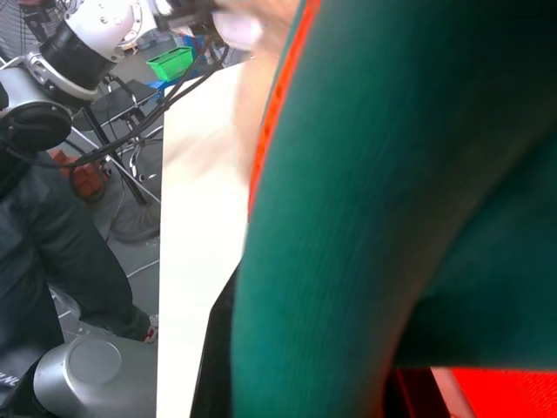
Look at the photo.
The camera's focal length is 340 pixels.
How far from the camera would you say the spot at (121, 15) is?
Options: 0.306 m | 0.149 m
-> 0.306 m
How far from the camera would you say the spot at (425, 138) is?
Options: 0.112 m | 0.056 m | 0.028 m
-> 0.056 m
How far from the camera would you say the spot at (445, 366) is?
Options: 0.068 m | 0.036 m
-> 0.068 m
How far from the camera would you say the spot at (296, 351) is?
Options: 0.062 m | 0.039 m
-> 0.062 m
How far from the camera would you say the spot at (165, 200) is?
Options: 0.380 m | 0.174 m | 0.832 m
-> 0.380 m
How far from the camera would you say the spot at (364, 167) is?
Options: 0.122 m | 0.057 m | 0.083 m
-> 0.057 m
